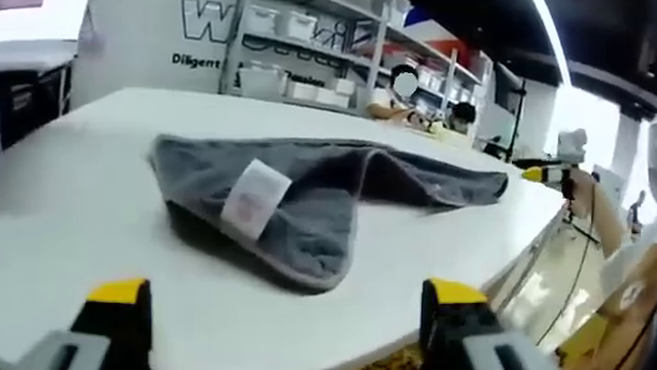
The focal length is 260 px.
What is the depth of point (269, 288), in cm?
15.7
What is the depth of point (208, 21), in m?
2.346
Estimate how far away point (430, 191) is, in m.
0.354
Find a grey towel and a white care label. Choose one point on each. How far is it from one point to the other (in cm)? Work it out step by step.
Grey towel: pixel (305, 241), depth ≈ 17.9 cm
White care label: pixel (260, 188), depth ≈ 16.4 cm
Offset across the image ≈ 4.9 cm
Depth offset = 17.9 - 16.4 = 1.5 cm
Distance = sqrt(offset across the image^2 + depth offset^2) = sqrt(4.9^2 + 1.5^2) = 5.1 cm
